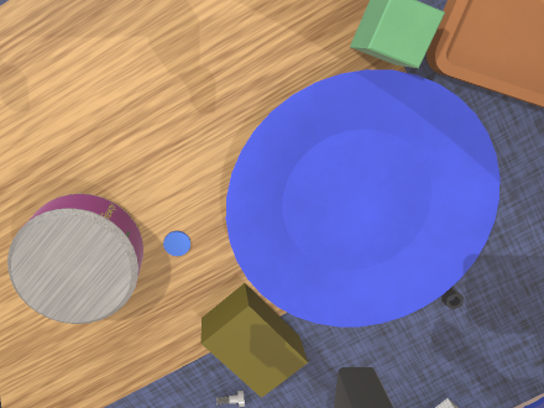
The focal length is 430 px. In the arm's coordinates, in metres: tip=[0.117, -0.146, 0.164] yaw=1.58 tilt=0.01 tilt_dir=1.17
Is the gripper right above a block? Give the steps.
Block: pixel (252, 340)
Where the gripper would land: (188, 186)
Gap right in the image ≈ 0.047 m
Gap up in the image ≈ -0.104 m
Image right, in the arm's axes = (cos(yaw), sin(yaw)) = (cos(1.58), sin(1.58)) = (-0.009, 1.000)
Image up, in the arm's axes = (-sin(yaw), cos(yaw)) = (-1.000, -0.009)
Move = gap right * image right + gap up * image up = 0.047 * (-0.009, 1.000) + (-0.104) * (-1.000, -0.009) = (0.104, 0.048) m
Goal = tip + move = (0.117, -0.146) + (0.104, 0.048) = (0.221, -0.098) m
Length of the move = sqrt(0.104^2 + 0.048^2) = 0.115 m
Lined up (within 0.02 m)? 0.115 >= 0.02, so no
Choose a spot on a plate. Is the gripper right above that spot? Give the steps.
Plate: pixel (362, 198)
Where the gripper would land: (188, 186)
Gap right in the image ≈ 0.124 m
Gap up in the image ≈ -0.006 m
Image right, in the arm's axes = (cos(yaw), sin(yaw)) = (cos(1.58), sin(1.58)) = (-0.009, 1.000)
Image up, in the arm's axes = (-sin(yaw), cos(yaw)) = (-1.000, -0.009)
Move = gap right * image right + gap up * image up = 0.124 * (-0.009, 1.000) + (-0.006) * (-1.000, -0.009) = (0.005, 0.124) m
Goal = tip + move = (0.117, -0.146) + (0.005, 0.124) = (0.122, -0.022) m
Length of the move = sqrt(0.005^2 + 0.124^2) = 0.124 m
Lined up (within 0.02 m)? 0.124 >= 0.02, so no
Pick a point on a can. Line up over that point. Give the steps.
Can: pixel (77, 259)
Where the gripper would land: (188, 186)
Gap right in the image ≈ -0.070 m
Gap up in the image ≈ -0.036 m
Image right, in the arm's axes = (cos(yaw), sin(yaw)) = (cos(1.58), sin(1.58)) = (-0.009, 1.000)
Image up, in the arm's axes = (-sin(yaw), cos(yaw)) = (-1.000, -0.009)
Move = gap right * image right + gap up * image up = -0.070 * (-0.009, 1.000) + (-0.036) * (-1.000, -0.009) = (0.037, -0.070) m
Goal = tip + move = (0.117, -0.146) + (0.037, -0.070) = (0.154, -0.216) m
Length of the move = sqrt(0.037^2 + (-0.070)^2) = 0.079 m
Lined up before the move (within 0.02 m)? 0.079 >= 0.02, so no
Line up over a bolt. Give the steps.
Bolt: pixel (233, 399)
Where the gripper would land: (188, 186)
Gap right in the image ≈ 0.036 m
Gap up in the image ≈ -0.178 m
Image right, in the arm's axes = (cos(yaw), sin(yaw)) = (cos(1.58), sin(1.58)) = (-0.009, 1.000)
Image up, in the arm's axes = (-sin(yaw), cos(yaw)) = (-1.000, -0.009)
Move = gap right * image right + gap up * image up = 0.036 * (-0.009, 1.000) + (-0.178) * (-1.000, -0.009) = (0.178, 0.038) m
Goal = tip + move = (0.117, -0.146) + (0.178, 0.038) = (0.295, -0.108) m
Length of the move = sqrt(0.178^2 + 0.038^2) = 0.182 m
Lined up before the move (within 0.02 m)? 0.182 >= 0.02, so no
